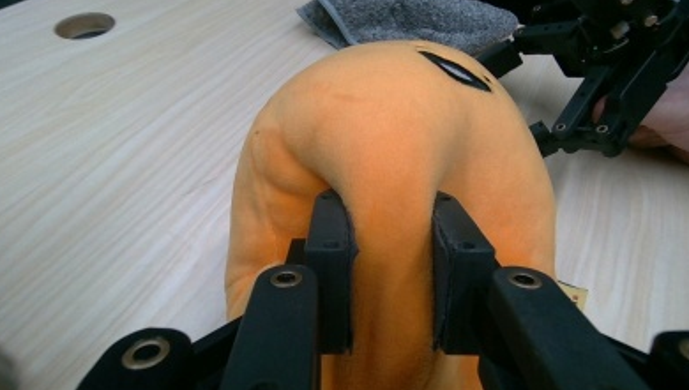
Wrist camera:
Depth to the point at (347,154), please.
1: 6.4 cm 2: 9.1 cm
2

How much farther from the camera is the point at (90,60) than the point at (9,341)?
1: 56.9 cm 2: 14.5 cm 3: 28.7 cm
2

distance camera the point at (665,196)
1: 11.8 cm 2: 25.3 cm 3: 54.0 cm
2

More than 6 cm between the camera and the point at (483,126)?
1: No 2: Yes
2

